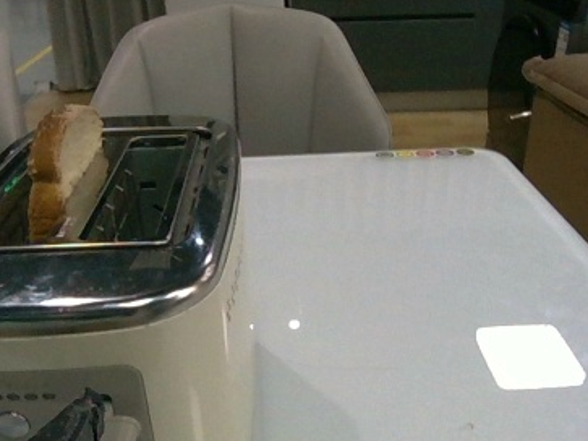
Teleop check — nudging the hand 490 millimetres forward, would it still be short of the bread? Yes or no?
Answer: no
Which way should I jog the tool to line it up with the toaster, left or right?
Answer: left
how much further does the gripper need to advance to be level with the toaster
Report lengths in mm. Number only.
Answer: 129
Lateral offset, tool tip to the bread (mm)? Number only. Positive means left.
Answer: 124
